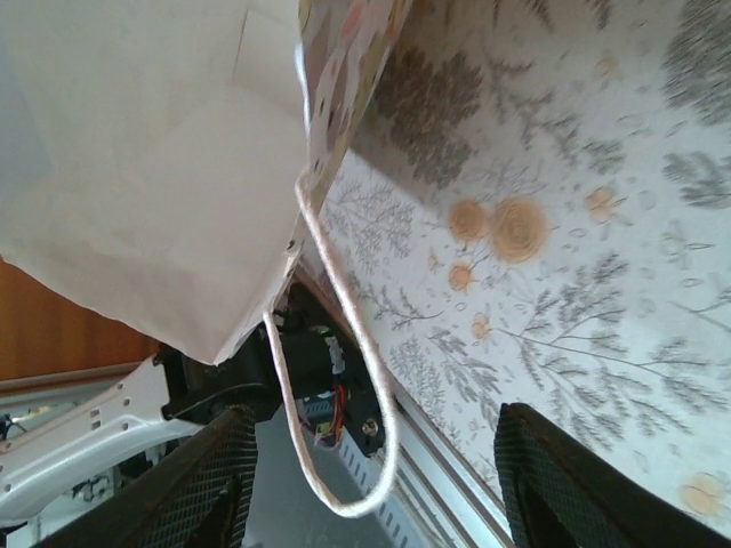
What's the depth to the surface at (548, 160) (cm)? Leave out the unit.
Answer: 24.5
does the camera sit more than 10 centimetres from the surface at (531, 43)
Reply YES or NO.
Answer: YES.
Which of the surface at (563, 496) or the surface at (446, 472) is the shorter distance from the camera?
Answer: surface at (563, 496)
depth from camera for the surface at (657, 301)
(Unit: cm) Leave out the unit.
Answer: 20.3
Tell me how far it is between the surface at (576, 309) and the surface at (563, 496). (Unit: cm) Leave out the unit.
Answer: 18.3
